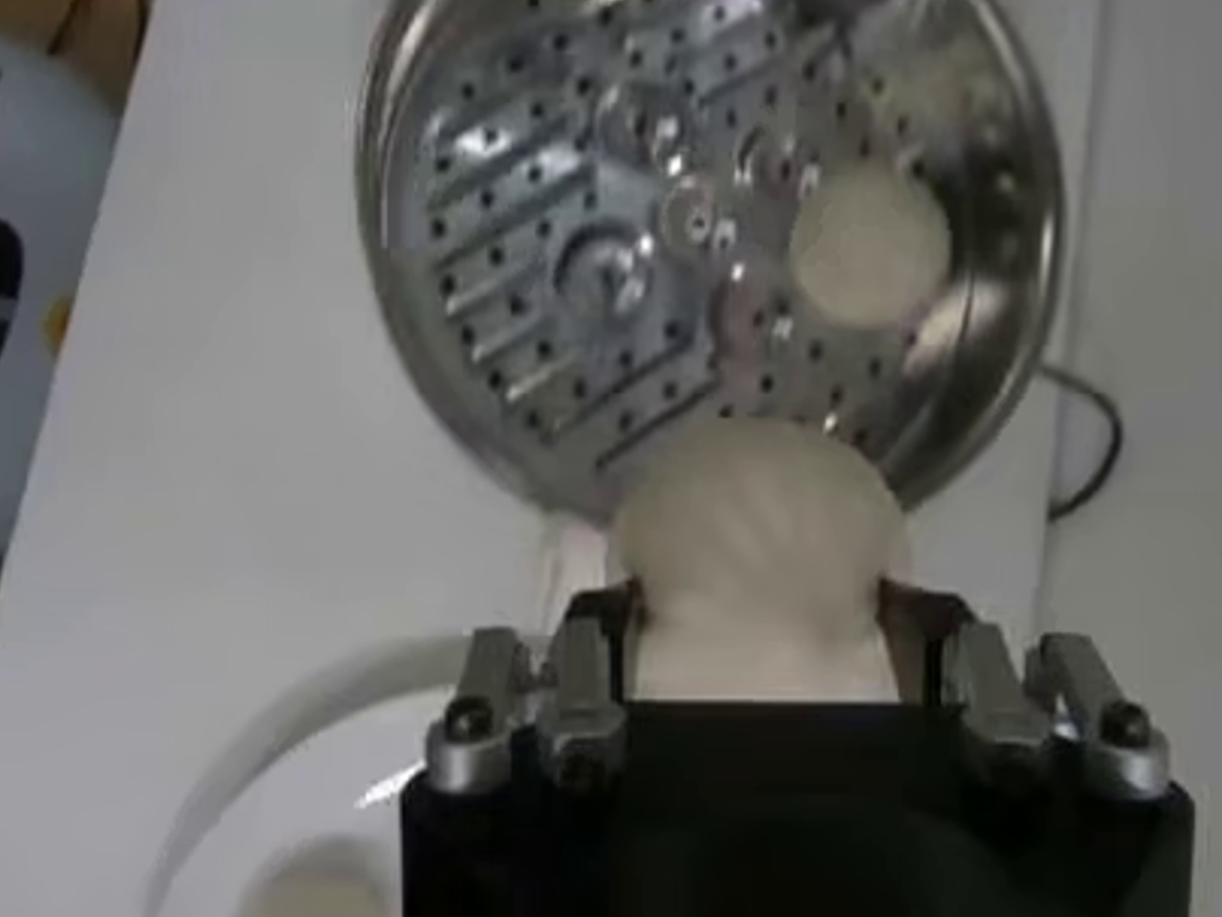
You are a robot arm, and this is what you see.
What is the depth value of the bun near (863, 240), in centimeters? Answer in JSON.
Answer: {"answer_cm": 45.2}
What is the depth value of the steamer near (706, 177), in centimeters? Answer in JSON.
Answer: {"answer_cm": 46.6}
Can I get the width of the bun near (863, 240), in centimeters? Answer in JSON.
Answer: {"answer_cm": 7.4}
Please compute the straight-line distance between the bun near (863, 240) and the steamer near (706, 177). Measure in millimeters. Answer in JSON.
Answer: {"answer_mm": 79}
